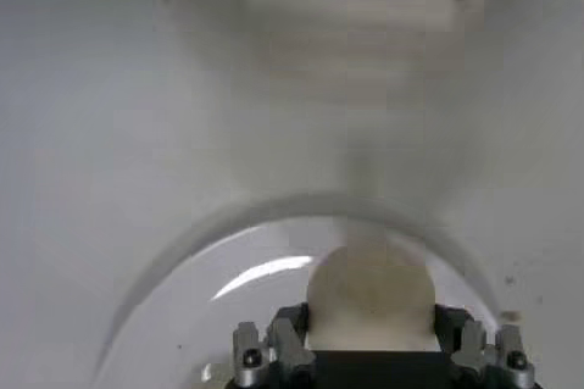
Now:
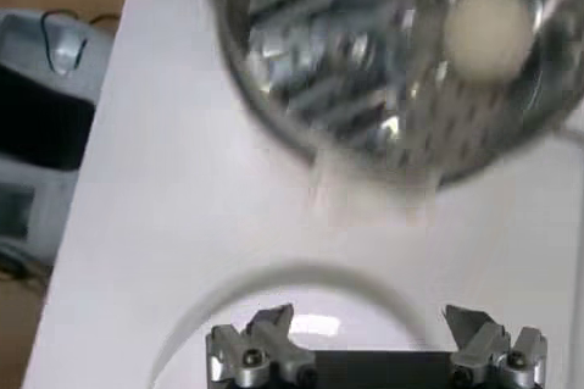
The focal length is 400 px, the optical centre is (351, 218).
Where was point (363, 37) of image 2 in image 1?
out of view
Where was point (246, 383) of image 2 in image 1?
on the gripper
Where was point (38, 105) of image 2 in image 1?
out of view
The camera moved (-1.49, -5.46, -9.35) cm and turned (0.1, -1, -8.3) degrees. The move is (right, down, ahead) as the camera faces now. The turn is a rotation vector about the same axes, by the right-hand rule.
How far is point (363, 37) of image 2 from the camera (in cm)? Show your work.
Same point in image 1: out of view, so can't triangulate
Estimated depth ≈ 33.1 cm
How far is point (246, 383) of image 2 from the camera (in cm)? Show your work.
Same point in image 1: it moves with the camera, so can't triangulate
Estimated depth ≈ 13.9 cm
